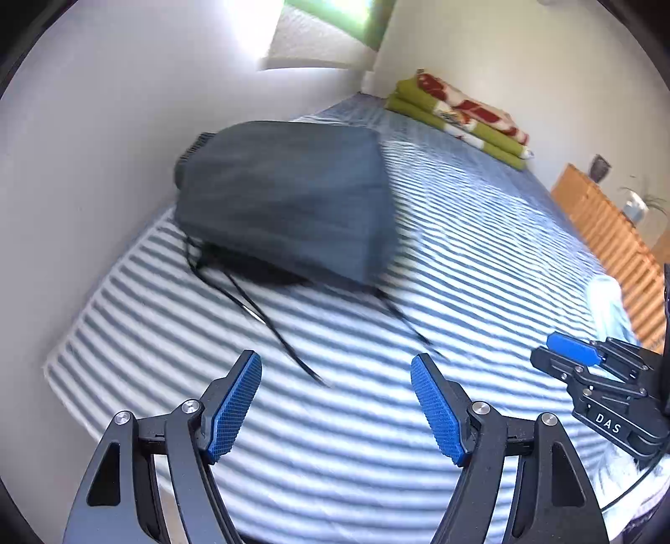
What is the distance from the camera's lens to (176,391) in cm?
20.9

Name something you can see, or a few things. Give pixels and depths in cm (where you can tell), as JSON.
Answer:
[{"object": "wooden slatted chest", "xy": [607, 234]}, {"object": "striped bed", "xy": [461, 251], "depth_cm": 44.1}, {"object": "white wall", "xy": [105, 147]}]

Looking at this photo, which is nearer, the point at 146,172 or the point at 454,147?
the point at 146,172

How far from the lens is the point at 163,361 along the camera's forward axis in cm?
22.4

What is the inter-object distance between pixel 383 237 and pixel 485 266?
0.254 meters

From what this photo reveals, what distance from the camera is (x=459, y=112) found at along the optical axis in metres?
1.138

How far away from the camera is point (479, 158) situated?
1.001 meters

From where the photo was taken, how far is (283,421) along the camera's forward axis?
0.218 meters

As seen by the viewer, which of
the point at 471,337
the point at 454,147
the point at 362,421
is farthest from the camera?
the point at 454,147

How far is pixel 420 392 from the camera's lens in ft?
0.347

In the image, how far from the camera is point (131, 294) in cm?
26.0

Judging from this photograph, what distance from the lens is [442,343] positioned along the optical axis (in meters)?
0.306

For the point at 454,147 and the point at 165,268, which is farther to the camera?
the point at 454,147

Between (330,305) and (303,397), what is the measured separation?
11.6cm

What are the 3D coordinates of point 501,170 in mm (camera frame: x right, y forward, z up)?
(803, 994, 552)

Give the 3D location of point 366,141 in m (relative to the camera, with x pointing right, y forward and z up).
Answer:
(0.051, 0.386, 0.236)

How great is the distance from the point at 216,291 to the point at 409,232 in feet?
1.062
